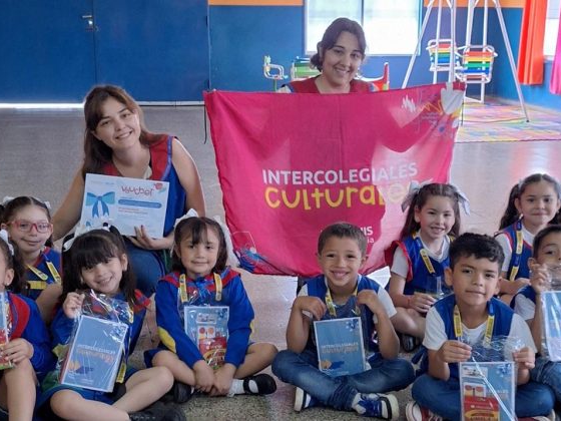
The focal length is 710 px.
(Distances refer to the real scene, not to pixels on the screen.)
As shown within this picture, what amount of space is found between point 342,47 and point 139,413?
1.89m

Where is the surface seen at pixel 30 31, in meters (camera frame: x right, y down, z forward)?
(-3.78, -2.71, 10.99)

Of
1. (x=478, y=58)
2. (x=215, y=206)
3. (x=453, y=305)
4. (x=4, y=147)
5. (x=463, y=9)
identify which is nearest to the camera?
(x=453, y=305)

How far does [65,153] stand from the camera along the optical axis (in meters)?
7.20

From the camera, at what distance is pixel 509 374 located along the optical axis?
6.73 ft

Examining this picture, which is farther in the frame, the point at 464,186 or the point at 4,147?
the point at 4,147

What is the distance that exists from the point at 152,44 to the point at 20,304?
9.51m

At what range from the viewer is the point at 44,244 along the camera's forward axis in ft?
9.19

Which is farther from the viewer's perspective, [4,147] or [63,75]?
[63,75]

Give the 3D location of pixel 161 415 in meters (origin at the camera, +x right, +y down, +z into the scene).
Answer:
(-0.38, 0.65, 2.30)

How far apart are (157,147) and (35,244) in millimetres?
641

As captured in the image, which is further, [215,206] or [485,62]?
[485,62]

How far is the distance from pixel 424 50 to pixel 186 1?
3.98 m

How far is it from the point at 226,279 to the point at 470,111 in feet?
27.6

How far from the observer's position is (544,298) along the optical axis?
7.31 feet

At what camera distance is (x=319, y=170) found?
3.30 metres

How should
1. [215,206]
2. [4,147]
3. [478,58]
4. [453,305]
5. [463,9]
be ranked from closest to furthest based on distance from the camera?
1. [453,305]
2. [215,206]
3. [4,147]
4. [478,58]
5. [463,9]

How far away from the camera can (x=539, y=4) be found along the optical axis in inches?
401

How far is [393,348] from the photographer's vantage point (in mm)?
2450

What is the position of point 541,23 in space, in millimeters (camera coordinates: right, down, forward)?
(3815, -2734, 10242)

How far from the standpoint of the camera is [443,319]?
223 cm

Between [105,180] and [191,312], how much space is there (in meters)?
0.70

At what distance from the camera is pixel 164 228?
3.02m
